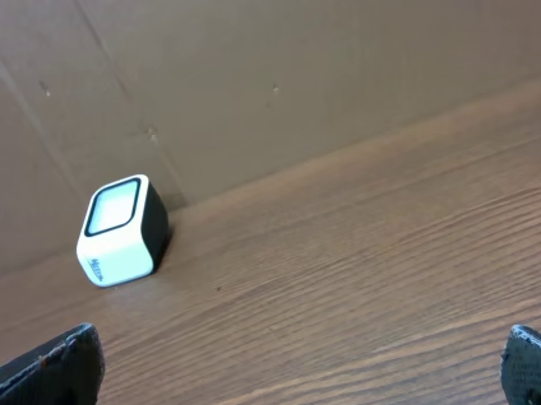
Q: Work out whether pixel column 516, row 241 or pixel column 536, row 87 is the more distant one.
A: Pixel column 536, row 87
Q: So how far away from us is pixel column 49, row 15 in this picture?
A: 0.543 meters
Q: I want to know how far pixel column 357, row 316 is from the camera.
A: 0.337 meters
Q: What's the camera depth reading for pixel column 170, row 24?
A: 0.550 meters
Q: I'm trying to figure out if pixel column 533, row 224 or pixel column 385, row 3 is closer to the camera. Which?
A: Pixel column 533, row 224
